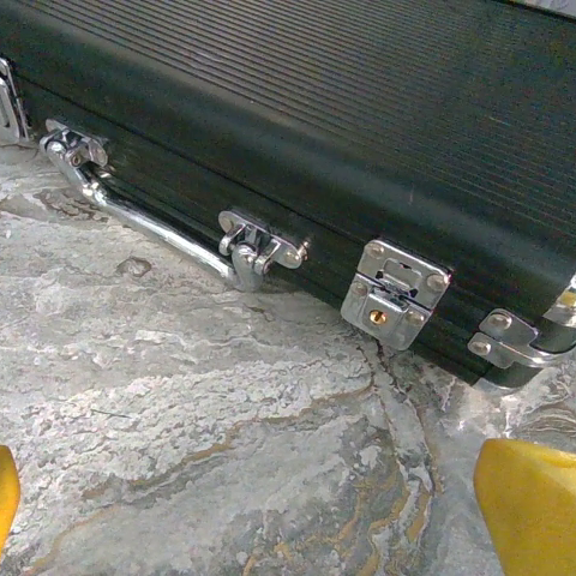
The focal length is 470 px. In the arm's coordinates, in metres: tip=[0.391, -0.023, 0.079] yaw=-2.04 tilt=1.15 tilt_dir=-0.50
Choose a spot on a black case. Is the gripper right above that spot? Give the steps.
Black case: at (337, 119)
Spot straight below the gripper: (236, 541)
Error right in the picture: about 0.033 m
Error up in the picture: about 0.112 m
Picture right, in the arm's axes = (cos(yaw), sin(yaw)) = (cos(-2.04), sin(-2.04)) = (-0.452, -0.892)
Picture up, in the arm's axes = (-sin(yaw), cos(yaw)) = (0.892, -0.452)
Move = error right * picture right + error up * picture up = 0.033 * (-0.452, -0.892) + 0.112 * (0.892, -0.452) = (0.085, -0.080) m
New position = tip + move = (0.391, -0.023) + (0.085, -0.080) = (0.476, -0.103) m
Distance to move = sqrt(0.085^2 + (-0.080)^2) = 0.117 m
Lined up (within 0.02 m)? 0.117 >= 0.02, so no
